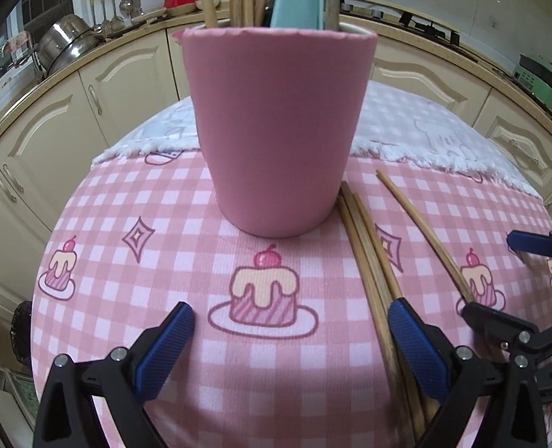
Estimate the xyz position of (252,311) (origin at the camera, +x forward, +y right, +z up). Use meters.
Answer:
(0.114, -0.012, -0.044)

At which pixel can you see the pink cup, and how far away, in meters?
[279, 132], 0.082 meters

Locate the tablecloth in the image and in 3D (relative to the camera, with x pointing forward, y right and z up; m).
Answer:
(141, 194), at (0.161, -0.103, 0.024)

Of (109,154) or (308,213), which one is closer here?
(308,213)

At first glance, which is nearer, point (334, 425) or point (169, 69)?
point (334, 425)

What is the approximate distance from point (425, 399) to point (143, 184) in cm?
23.6

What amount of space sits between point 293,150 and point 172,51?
1.129m

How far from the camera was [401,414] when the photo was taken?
7.8 centimetres

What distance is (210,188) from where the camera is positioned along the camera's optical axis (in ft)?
0.532

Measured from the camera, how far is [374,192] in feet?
0.526

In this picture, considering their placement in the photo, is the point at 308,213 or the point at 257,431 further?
the point at 308,213

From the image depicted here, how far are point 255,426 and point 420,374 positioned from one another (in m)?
0.077

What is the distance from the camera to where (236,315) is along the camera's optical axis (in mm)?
113

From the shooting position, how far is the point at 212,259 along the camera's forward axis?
13.1 centimetres

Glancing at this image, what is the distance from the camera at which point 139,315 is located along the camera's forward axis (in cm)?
11.0

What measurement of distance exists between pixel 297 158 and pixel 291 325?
0.257ft

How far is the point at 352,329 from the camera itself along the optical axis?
10.8 centimetres

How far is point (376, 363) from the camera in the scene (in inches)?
3.79

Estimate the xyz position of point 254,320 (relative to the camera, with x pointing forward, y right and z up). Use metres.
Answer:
(0.112, -0.011, -0.048)
